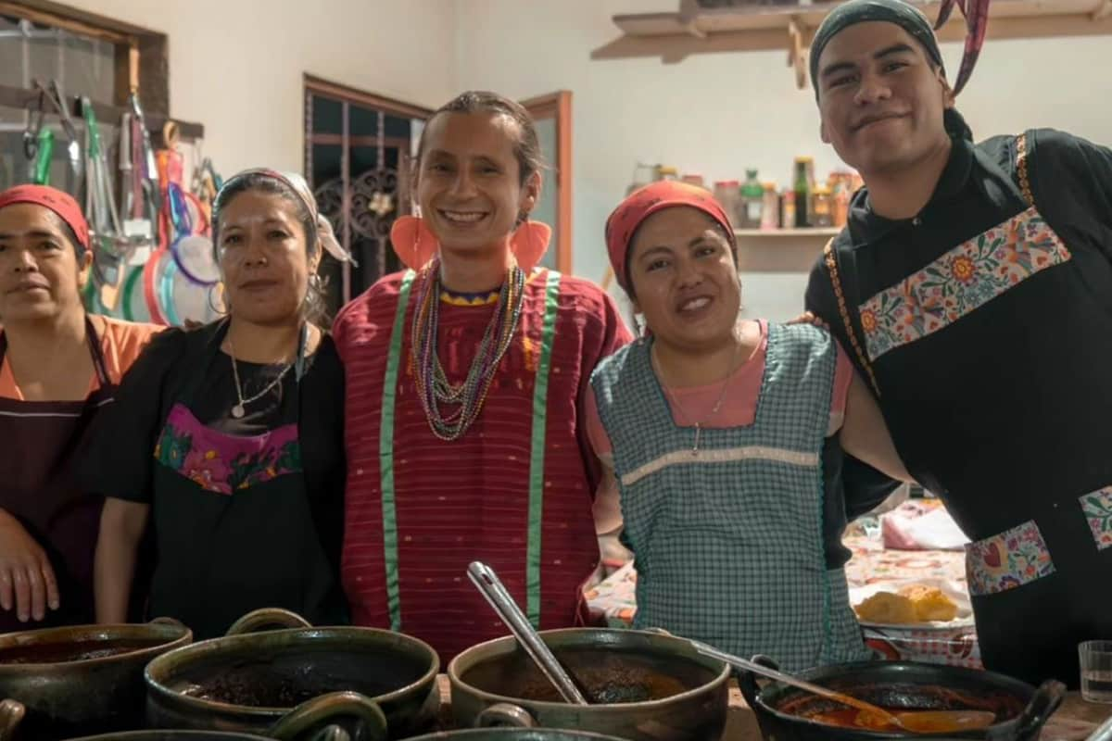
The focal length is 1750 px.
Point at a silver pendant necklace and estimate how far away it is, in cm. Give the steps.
Location: (715, 403)
Edge pixels: (691, 455), (739, 343)
Size in the image = √((739 − 691)² + (455 − 343)²) = 122 px
Real size ≈ 20.0 cm
Depth = focal length × real size / size in the image = 1750 × 20.0 / 122 = 286.9 cm
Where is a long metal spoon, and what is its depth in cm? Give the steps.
Location: (524, 631)
Edge pixels: (472, 563), (580, 705)
Size in the image = √((580 − 472)² + (705 − 563)²) = 178 px
Real size ≈ 22.2 cm
Depth = focal length × real size / size in the image = 1750 × 22.2 / 178 = 218.3 cm
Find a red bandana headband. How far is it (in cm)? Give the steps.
Location: (650, 207)
Edge pixels: (606, 240), (710, 194)
Size in the image = √((710 − 606)² + (240 − 194)²) = 114 px
Real size ≈ 19.0 cm
Depth = focal length × real size / size in the image = 1750 × 19.0 / 114 = 291.7 cm
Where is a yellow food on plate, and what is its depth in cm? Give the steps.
Location: (907, 607)
Edge pixels: (854, 609), (956, 605)
Size in the image = √((956 − 854)² + (609 − 605)²) = 102 px
Real size ≈ 21.8 cm
Depth = focal length × real size / size in the image = 1750 × 21.8 / 102 = 374.0 cm
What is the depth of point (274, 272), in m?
3.10
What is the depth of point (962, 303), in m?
2.86
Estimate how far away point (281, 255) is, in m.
3.10
